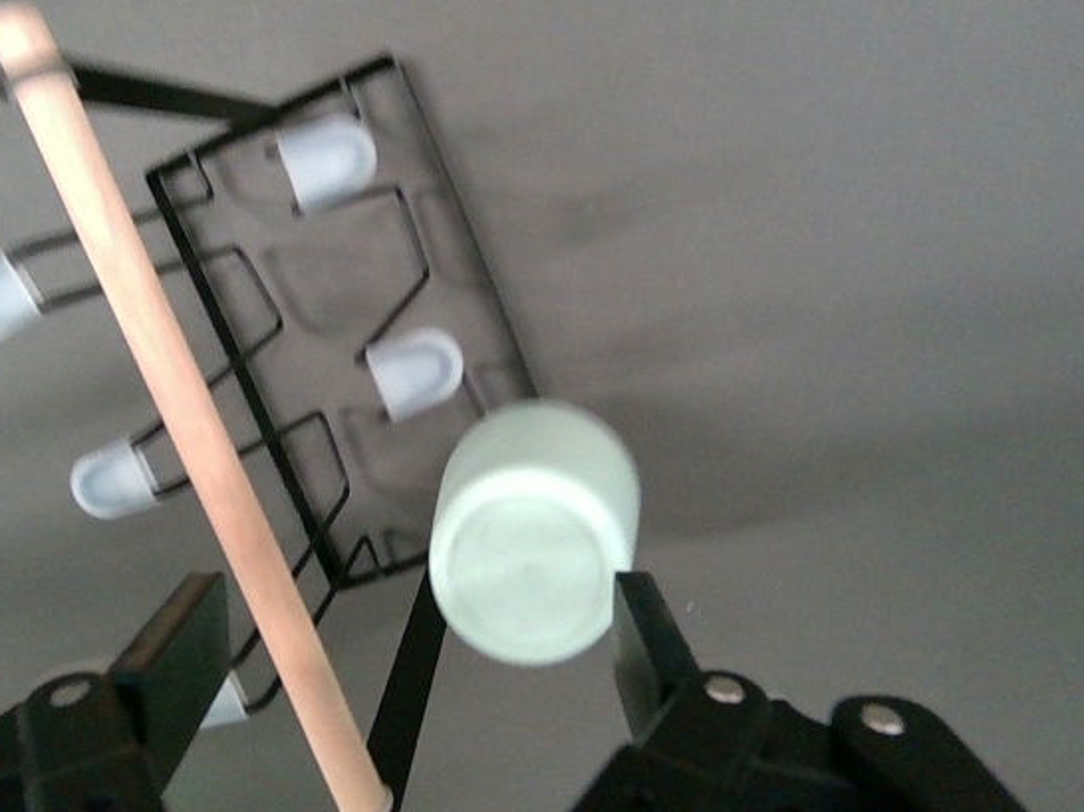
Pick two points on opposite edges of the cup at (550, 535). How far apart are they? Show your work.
Actual size ≈ 5.6 cm
Endpoints: (435, 512), (633, 552)
Size in pixels = √((633 − 435)² + (552 − 512)²) = 202 px
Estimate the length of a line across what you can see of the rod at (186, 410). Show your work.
Actual size ≈ 1.3 cm
Endpoints: (164, 420), (213, 399)
Size in pixels = √((213 − 164)² + (420 − 399)²) = 53 px
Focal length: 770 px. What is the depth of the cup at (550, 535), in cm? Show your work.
Depth = focal length × actual size ÷ size in pixels = 770 × 5.6 ÷ 202 = 21.3 cm
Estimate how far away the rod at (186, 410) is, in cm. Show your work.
Depth = focal length × actual size ÷ size in pixels = 770 × 1.3 ÷ 53 = 18.9 cm
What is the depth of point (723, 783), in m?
0.085
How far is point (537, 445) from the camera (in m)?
0.235
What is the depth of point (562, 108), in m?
0.342
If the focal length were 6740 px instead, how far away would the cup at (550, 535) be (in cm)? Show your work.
Depth = focal length × actual size ÷ size in pixels = 6740 × 5.6 ÷ 202 = 186.9 cm
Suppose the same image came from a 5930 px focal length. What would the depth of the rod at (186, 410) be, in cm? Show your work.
Depth = focal length × actual size ÷ size in pixels = 5930 × 1.3 ÷ 53 = 145.5 cm
